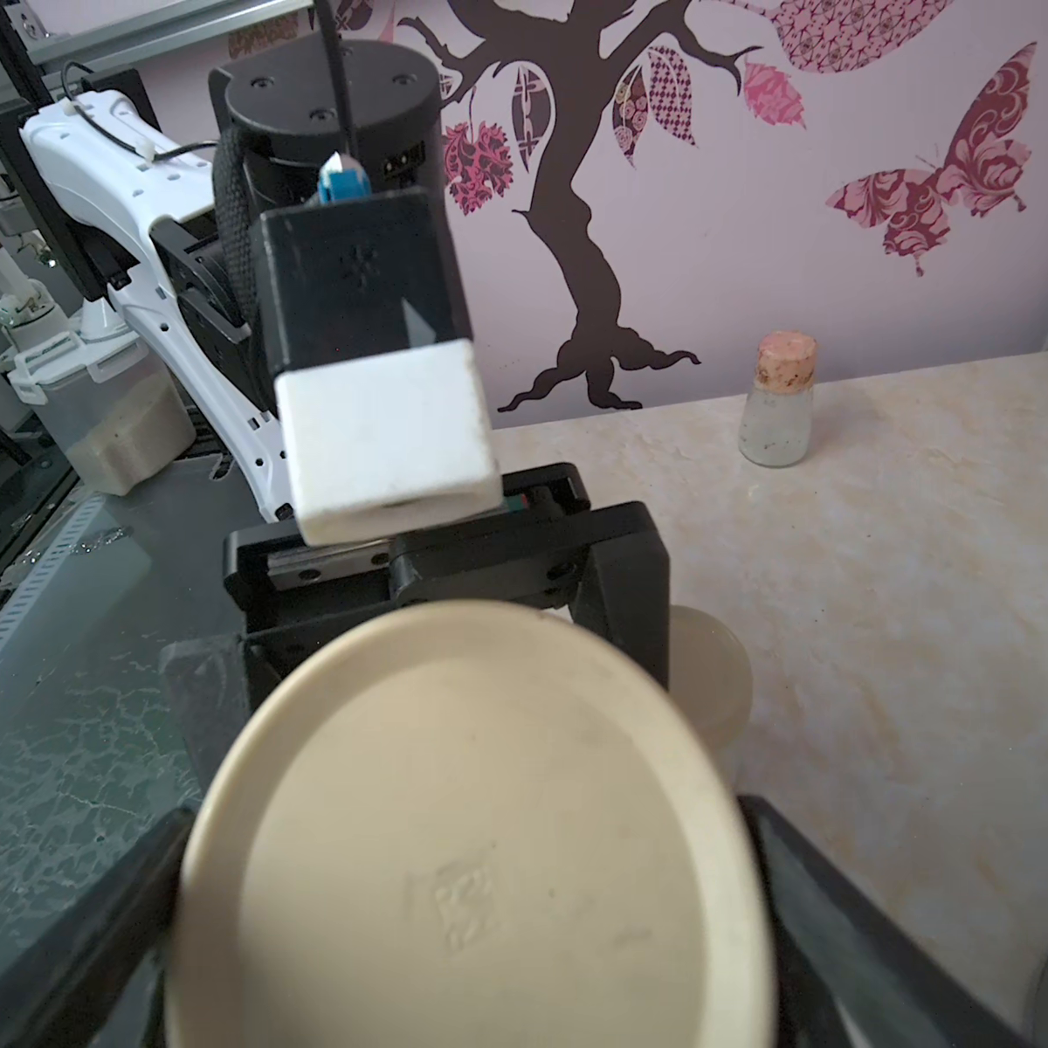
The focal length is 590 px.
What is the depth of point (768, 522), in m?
0.542
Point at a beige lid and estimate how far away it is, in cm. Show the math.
Location: (471, 860)
Edge pixels: (196, 824), (743, 824)
Apparent span = 743 - 196 = 547 px
Real span ≈ 7.2 cm
Depth = focal length · real span / apparent span = 590 · 7.2 / 547 = 7.8 cm
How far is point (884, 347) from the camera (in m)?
0.687
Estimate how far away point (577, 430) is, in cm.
69.3
